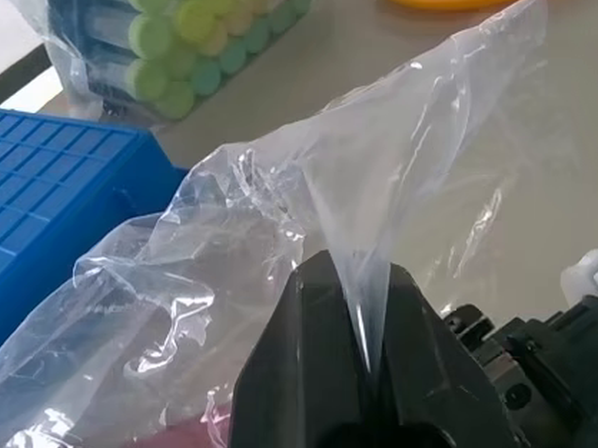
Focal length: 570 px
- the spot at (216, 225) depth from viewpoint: 12 centimetres
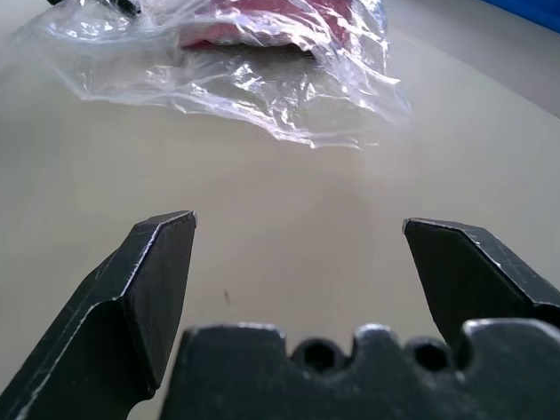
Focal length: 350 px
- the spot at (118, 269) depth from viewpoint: 6 centimetres
